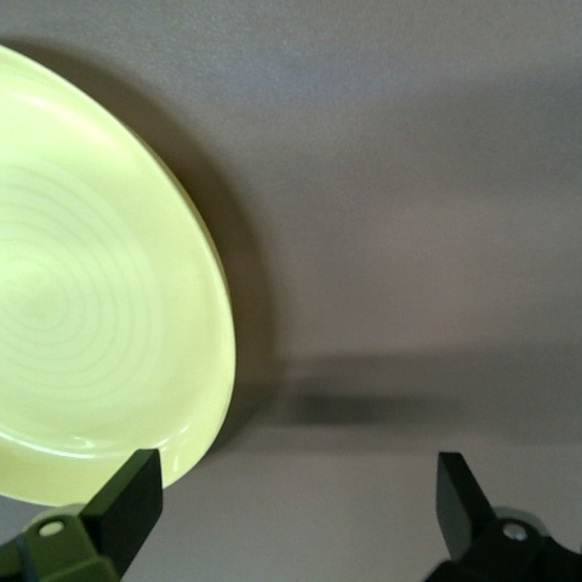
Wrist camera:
How far are the gripper fingertips from the yellow plate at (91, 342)?
4 inches.

